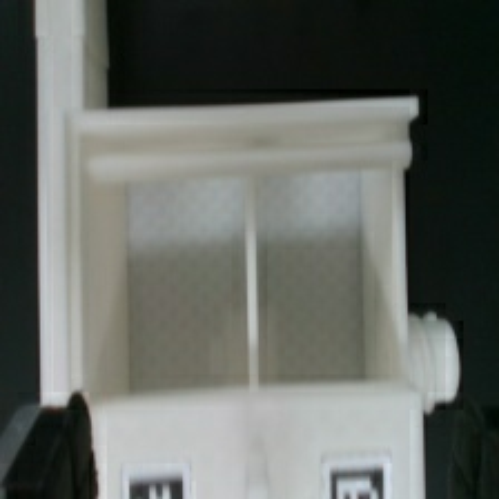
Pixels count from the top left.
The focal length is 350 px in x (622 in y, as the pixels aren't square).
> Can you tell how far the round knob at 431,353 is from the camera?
152 mm
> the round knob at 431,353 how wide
24 mm
